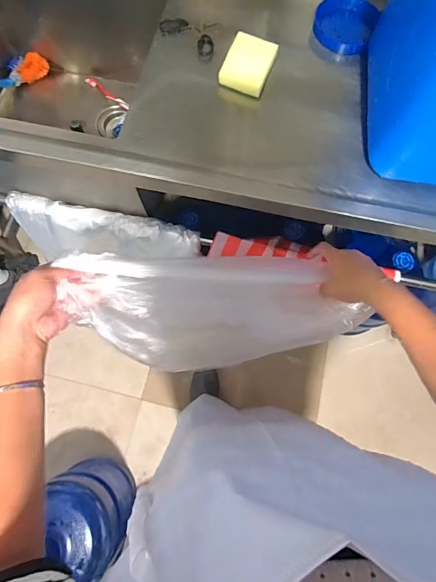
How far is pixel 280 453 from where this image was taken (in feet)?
1.112

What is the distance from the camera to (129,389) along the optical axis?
4.523 feet

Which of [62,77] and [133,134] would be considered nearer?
[133,134]

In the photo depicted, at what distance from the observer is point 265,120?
0.663m

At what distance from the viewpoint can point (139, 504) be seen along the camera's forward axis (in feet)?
1.016

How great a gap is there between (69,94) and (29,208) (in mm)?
427

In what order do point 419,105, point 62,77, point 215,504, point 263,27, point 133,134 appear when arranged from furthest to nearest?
point 62,77, point 263,27, point 133,134, point 419,105, point 215,504

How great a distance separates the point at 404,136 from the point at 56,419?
1.441 m

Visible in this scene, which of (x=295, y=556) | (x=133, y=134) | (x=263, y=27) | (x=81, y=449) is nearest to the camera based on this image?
(x=295, y=556)

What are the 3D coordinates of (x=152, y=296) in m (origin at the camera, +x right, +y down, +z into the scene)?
(-0.080, 0.005, 0.474)

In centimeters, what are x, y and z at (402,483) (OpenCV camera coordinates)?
(13.4, 13.9, 28.8)

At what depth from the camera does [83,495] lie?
0.973 meters

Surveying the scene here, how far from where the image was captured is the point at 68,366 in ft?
4.504

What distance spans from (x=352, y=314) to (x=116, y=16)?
39.71 inches

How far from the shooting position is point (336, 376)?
1422 mm

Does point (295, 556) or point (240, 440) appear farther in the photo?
point (240, 440)

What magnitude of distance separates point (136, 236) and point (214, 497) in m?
0.718

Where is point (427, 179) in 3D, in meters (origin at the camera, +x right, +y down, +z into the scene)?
(0.331, -0.177, 0.580)

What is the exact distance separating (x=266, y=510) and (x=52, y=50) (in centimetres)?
125.7

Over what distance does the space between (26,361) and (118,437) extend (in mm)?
1062

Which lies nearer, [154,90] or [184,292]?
[184,292]

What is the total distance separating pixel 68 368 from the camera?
4.513ft

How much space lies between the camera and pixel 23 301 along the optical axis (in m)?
0.410
